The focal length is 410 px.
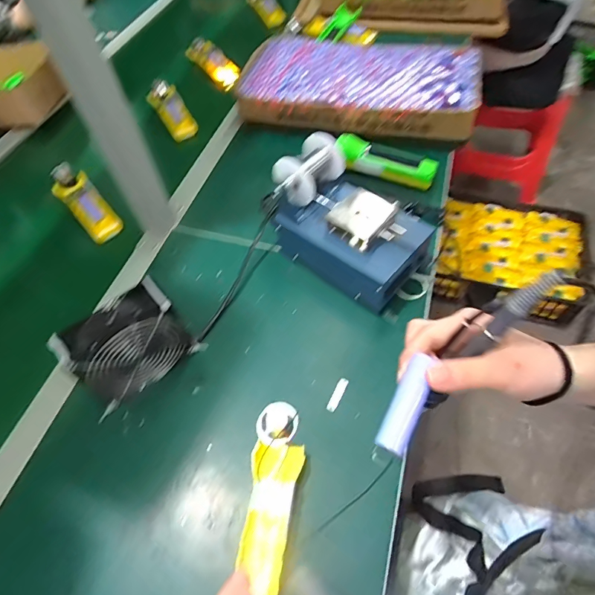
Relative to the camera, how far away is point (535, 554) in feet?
1.349

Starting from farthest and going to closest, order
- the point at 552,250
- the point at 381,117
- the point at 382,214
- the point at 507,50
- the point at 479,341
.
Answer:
the point at 552,250, the point at 507,50, the point at 381,117, the point at 382,214, the point at 479,341

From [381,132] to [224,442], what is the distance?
57.8 cm

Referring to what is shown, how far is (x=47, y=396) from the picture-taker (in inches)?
19.21

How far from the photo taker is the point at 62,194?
2.296 feet

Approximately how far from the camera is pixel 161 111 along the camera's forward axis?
2.723ft

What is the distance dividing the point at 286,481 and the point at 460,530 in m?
0.226

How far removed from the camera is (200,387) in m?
0.496

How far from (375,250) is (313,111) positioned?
33.4 cm

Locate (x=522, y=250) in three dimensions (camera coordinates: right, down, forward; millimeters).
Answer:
(760, -160, 1420)

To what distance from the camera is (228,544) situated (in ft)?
1.345

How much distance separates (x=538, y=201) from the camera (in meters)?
1.522

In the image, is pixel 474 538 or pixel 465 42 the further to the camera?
pixel 465 42

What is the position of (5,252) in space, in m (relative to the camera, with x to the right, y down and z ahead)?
(-0.639, -0.098, 0.886)

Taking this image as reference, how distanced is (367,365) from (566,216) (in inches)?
54.23

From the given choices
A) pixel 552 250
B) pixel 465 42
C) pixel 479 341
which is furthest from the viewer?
pixel 552 250

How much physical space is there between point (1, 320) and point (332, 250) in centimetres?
78.1

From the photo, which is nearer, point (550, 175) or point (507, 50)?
point (507, 50)

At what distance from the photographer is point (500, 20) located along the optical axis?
0.927m

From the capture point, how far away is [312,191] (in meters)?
0.533

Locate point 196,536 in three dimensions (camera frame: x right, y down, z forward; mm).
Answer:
(-101, 239, 413)

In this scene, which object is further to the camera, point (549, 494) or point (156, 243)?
point (549, 494)

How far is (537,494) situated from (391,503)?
2.905 feet
